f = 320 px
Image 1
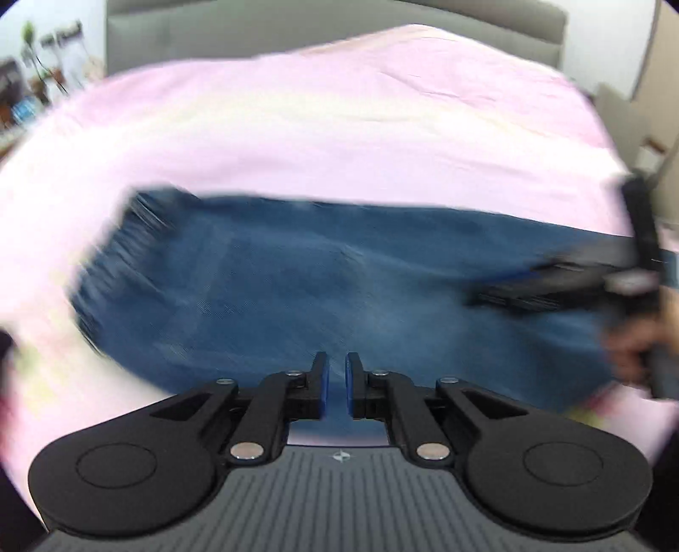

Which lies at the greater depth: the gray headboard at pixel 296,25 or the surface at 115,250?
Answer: The gray headboard at pixel 296,25.
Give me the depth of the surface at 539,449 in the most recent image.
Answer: 2.1 inches.
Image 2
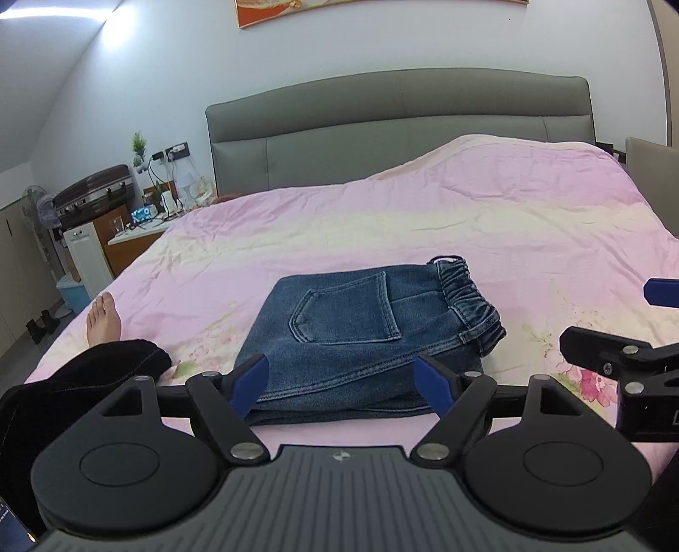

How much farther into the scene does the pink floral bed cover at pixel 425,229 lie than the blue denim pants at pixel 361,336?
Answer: 13.2 inches.
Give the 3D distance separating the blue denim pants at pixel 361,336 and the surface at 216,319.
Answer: 11.2 inches.
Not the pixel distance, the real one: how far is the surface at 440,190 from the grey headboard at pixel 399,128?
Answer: 17.5 inches.
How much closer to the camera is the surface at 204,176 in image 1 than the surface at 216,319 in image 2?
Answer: 5.5 inches.
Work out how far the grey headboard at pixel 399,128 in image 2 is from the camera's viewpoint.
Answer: 47.0 inches.
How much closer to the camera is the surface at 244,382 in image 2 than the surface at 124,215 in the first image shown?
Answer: 5.3 inches.
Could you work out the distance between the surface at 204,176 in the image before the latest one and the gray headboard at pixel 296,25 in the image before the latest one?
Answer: 31.7 inches.
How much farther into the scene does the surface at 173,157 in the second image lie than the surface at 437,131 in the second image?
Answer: 14.2 inches.
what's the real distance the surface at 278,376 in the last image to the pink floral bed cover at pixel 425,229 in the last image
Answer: 20.3 inches.
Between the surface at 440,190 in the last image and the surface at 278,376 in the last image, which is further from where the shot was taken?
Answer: The surface at 440,190 in the last image.
